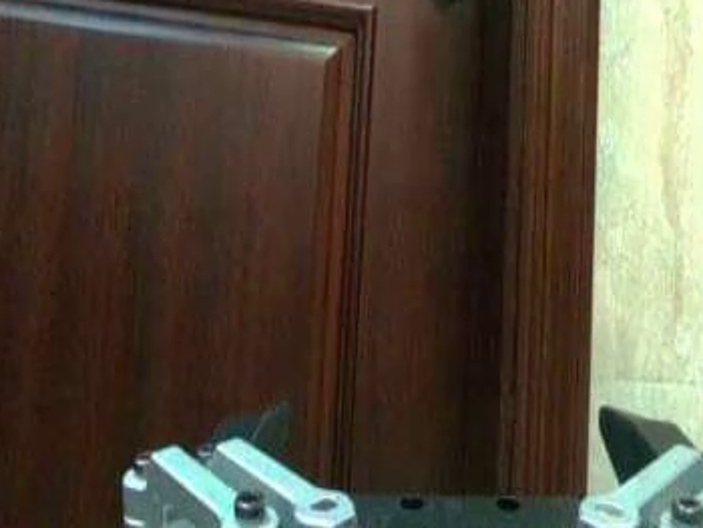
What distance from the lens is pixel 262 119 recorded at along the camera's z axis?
0.637 meters

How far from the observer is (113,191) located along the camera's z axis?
0.624m

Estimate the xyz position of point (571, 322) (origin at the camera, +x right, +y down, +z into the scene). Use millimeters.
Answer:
(187, 37, 537)

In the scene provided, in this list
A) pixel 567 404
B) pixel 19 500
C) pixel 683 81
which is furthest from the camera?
pixel 19 500

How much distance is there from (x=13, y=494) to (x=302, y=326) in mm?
275

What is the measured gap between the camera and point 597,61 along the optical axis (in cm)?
54.3

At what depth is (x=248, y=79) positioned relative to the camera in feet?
2.087

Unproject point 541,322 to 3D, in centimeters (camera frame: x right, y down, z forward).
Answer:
(16.2, 3.7, 54.0)

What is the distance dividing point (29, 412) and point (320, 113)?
1.092 feet

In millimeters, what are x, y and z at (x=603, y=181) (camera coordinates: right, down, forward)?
(228, -55, 563)

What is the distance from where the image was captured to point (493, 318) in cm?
58.0

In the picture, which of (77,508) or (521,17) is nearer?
(521,17)

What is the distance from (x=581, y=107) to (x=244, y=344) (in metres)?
0.351

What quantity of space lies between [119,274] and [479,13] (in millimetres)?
399

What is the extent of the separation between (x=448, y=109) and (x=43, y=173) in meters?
0.386

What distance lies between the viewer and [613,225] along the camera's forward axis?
563 millimetres

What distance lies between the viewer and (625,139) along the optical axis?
0.566 m

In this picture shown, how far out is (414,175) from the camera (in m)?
0.648

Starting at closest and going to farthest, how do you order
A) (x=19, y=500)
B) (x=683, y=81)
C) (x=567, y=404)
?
(x=567, y=404) → (x=683, y=81) → (x=19, y=500)

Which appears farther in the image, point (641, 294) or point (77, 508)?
point (77, 508)

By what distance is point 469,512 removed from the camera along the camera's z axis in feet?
0.440

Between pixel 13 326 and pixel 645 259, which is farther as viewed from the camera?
pixel 13 326

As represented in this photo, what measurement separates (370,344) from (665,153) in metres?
0.310
